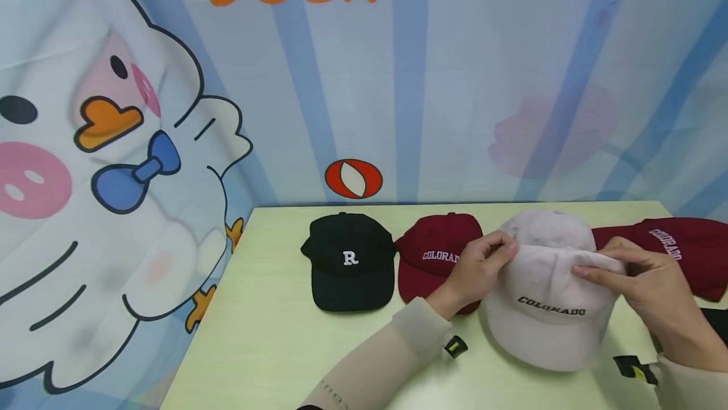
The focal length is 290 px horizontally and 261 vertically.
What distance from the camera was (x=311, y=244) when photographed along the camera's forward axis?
64.3 centimetres

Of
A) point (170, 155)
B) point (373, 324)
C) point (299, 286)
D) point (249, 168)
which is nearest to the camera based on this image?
point (170, 155)

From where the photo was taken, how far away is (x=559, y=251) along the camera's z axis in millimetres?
379

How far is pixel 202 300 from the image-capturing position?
576 mm

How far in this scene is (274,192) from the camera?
76.2 centimetres

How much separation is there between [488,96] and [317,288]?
1.709 ft

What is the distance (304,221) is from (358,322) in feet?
1.08

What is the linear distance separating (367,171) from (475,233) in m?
0.29

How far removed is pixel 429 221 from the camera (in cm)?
62.2

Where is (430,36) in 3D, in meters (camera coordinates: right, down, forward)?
(0.105, -0.297, 0.468)

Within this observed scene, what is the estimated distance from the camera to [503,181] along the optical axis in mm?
693

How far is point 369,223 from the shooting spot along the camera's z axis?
630 mm

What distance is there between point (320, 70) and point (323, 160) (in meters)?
0.22

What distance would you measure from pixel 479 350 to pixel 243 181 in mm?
637

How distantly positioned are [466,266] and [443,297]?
0.06 m

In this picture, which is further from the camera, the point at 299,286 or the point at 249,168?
the point at 249,168

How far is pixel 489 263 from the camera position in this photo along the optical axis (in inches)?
15.43

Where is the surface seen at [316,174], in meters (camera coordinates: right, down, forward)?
(-0.119, -0.083, 0.718)

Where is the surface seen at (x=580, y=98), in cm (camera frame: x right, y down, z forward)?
(39.1, -21.3, 53.4)

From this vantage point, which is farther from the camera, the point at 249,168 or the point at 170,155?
the point at 249,168

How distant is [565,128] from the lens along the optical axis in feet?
1.88

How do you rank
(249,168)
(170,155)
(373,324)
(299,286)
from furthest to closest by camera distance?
(249,168), (299,286), (373,324), (170,155)
